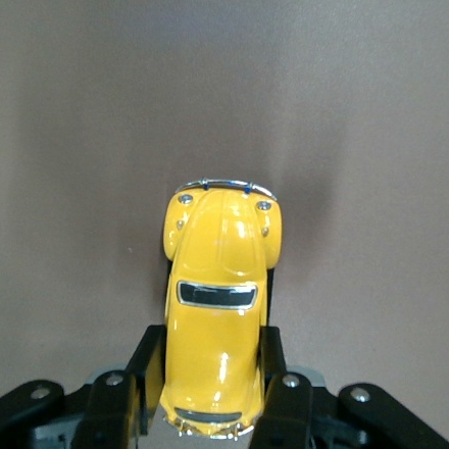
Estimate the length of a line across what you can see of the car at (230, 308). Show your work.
Actual span ≈ 3.9 cm
Edges: (165, 307), (268, 309)
Apparent span = sqrt((268 - 165)^2 + (309 - 307)^2) = 103 px
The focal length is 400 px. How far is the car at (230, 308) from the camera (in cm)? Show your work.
Distance = focal length * actual span / apparent span = 400 * 3.9 / 103 = 15.1 cm
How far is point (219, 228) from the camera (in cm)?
14.7
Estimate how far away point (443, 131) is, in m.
0.17
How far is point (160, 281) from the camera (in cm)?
17.4
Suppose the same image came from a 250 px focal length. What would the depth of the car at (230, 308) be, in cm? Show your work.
Distance = focal length * actual span / apparent span = 250 * 3.9 / 103 = 9.5 cm
